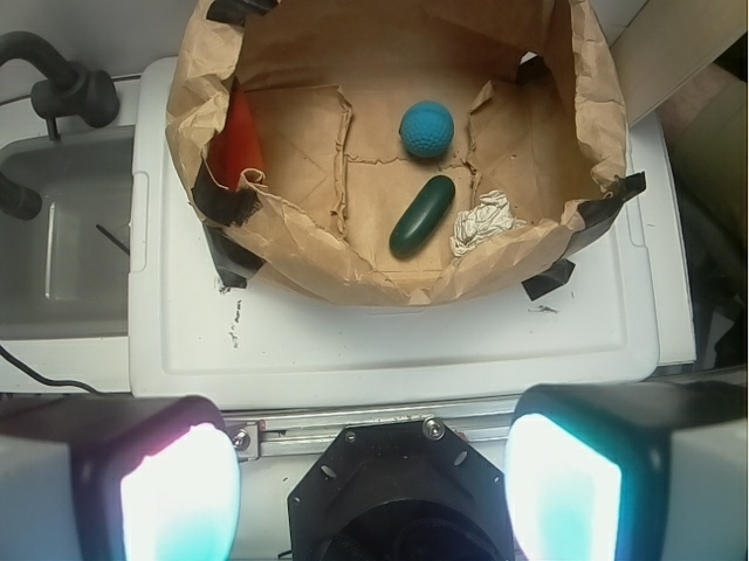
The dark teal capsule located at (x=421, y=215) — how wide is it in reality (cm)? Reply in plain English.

roughly 2.8 cm

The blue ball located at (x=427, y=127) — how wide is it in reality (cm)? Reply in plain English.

roughly 4.0 cm

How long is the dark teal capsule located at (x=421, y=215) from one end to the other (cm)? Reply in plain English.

Best guess, 7.3 cm.

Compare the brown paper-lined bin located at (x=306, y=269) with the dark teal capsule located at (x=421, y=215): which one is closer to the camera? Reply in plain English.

The brown paper-lined bin is closer.

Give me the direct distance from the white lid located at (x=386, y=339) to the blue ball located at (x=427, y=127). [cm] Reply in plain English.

Around 16.1 cm, point to point.

